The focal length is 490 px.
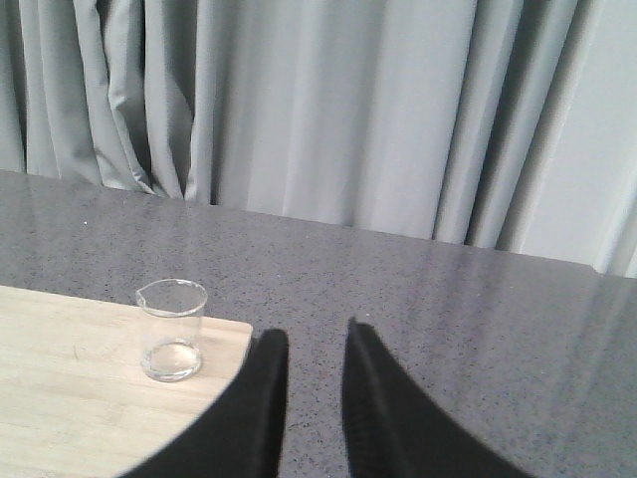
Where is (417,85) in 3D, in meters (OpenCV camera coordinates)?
(0.131, -0.196, 0.672)

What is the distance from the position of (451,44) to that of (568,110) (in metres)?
0.184

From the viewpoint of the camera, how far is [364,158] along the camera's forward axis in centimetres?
73.4

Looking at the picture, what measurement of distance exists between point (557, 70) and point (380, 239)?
0.335m

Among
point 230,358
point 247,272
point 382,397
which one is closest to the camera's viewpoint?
point 382,397

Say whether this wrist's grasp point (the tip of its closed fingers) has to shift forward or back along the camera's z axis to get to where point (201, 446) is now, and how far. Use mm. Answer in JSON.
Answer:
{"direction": "back", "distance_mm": 48}

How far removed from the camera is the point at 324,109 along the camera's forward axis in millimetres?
687

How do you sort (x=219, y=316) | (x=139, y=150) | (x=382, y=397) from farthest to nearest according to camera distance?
(x=139, y=150), (x=219, y=316), (x=382, y=397)

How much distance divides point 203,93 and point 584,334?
567 millimetres

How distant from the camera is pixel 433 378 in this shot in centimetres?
43.7

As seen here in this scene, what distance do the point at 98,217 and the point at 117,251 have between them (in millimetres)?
106

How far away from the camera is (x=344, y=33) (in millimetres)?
654

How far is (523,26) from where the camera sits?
65.5cm

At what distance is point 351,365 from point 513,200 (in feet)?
2.308

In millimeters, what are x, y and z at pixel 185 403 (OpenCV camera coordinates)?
(-96, 123, 345)

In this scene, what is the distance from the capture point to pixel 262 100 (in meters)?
0.720

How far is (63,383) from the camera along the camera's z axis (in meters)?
0.346

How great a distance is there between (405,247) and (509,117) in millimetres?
235

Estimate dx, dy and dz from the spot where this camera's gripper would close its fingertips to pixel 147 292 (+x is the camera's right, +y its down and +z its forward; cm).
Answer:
(-13.0, 1.6, 24.6)

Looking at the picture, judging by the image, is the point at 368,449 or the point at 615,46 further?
the point at 615,46

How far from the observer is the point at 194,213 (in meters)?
0.707

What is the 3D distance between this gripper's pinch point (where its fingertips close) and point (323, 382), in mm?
310

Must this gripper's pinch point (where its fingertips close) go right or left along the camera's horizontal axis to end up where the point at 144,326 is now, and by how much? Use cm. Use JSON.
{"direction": "left", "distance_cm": 12.9}

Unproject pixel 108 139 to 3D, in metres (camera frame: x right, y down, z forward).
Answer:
(-0.313, -0.130, 0.721)

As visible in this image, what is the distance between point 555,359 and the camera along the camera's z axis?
492 millimetres

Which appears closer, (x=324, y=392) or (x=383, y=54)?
(x=324, y=392)

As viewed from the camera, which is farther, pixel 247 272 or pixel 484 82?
pixel 484 82
